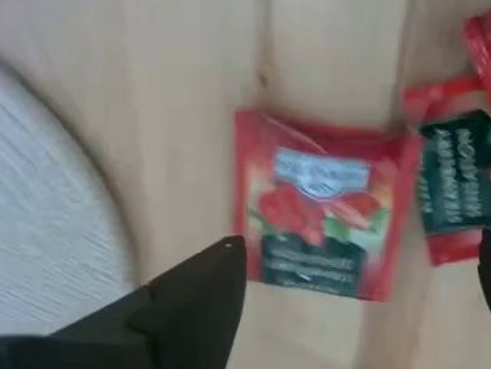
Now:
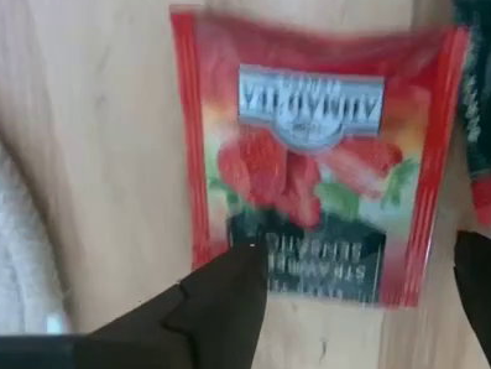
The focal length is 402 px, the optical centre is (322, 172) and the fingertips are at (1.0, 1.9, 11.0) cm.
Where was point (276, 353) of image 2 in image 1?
[287, 328]
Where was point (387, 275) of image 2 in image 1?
[366, 277]
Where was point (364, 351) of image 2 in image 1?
[349, 329]
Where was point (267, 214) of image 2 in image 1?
[287, 236]
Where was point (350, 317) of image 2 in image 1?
[340, 306]
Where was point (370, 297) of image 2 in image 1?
[354, 292]
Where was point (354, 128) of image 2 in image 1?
[350, 187]
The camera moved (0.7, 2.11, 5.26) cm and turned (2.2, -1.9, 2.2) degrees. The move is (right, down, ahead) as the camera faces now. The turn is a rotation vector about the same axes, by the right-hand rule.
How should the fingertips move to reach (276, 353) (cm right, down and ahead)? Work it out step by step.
In image 1: (287, 328)
Lens distortion: small
Corrected for the turn = (287, 328) rotated by (-2.2, 1.9, -2.2) degrees = (306, 347)
Disparity in x = 306 - 276 = 30 px
Pixels from centre = 306 - 322 = -16 px
Depth = (focal length × move right - pixels from centre × move ahead) / disparity = (402 × 0.7 - (-16) × 5.26) / 30 = (281.4 - (-84.16)) / 30 = 365.56 / 30 = 12.2 cm
Right of the camera = (x - centre x) × depth / focal length = (276 - 322) × 12.2 / 402 = -1.4 cm
Down from the camera = (y - centre y) × depth / focal length = (353 - 172) × 12.2 / 402 = 5.5 cm
From the fingertips = (right, down, depth) - fingertips = (-1.4, 5.5, 12.2) - (1.0, 1.9, 11.0) = (-2.4, 3.6, 1.2) cm
Between the fingers? no
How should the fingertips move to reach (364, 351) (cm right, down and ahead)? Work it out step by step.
In image 1: (349, 329)
Lens distortion: small
Corrected for the turn = (349, 329) rotated by (-2.2, 1.9, -2.2) degrees = (369, 346)
Disparity in x = 369 - 364 = 5 px, too small to triangulate
Estimated depth ≈ 11.3 cm
Right of the camera = (x - centre x) × depth / focal length = (364 - 322) × 11.3 / 402 = 1.2 cm
Down from the camera = (y - centre y) × depth / focal length = (351 - 172) × 11.3 / 402 = 5.0 cm
From the fingertips = (right, down, depth) - fingertips = (1.2, 5.0, 11.3) - (1.0, 1.9, 11.0) = (0.2, 3.1, 0.3) cm
Between the fingers? no
